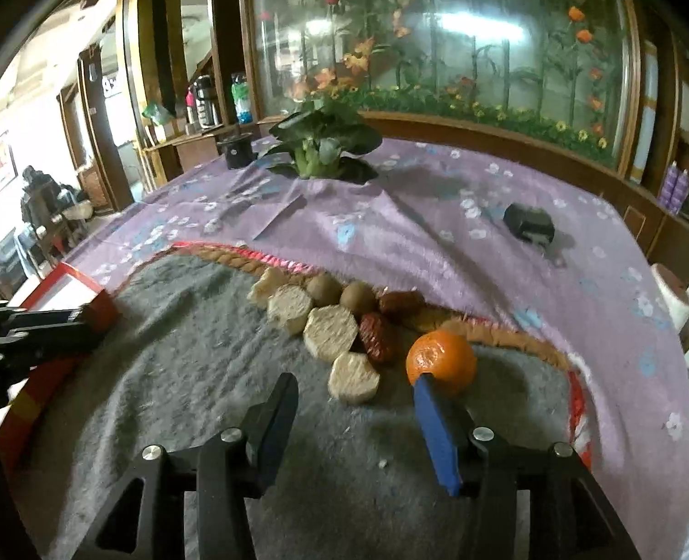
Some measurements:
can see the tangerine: yes
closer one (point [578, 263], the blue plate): not in frame
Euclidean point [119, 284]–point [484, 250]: 38.6 centimeters
